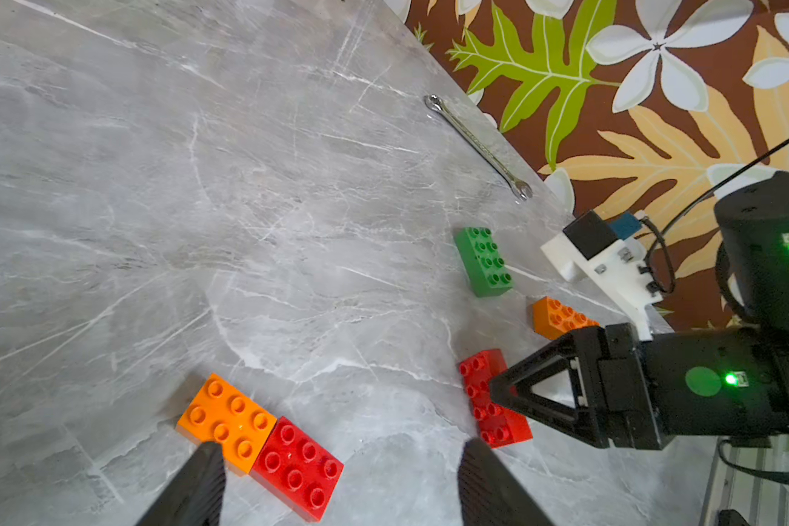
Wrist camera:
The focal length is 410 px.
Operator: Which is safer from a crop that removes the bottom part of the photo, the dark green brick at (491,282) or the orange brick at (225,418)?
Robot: the dark green brick
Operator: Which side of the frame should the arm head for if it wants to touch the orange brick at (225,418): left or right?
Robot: left
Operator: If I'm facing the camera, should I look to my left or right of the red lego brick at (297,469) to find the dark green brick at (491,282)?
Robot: left
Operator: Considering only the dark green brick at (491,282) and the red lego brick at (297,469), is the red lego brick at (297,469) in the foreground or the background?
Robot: the foreground
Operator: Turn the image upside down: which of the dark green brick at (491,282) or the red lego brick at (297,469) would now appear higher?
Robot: the red lego brick
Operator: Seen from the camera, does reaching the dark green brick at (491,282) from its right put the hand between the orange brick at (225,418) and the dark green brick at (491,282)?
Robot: no
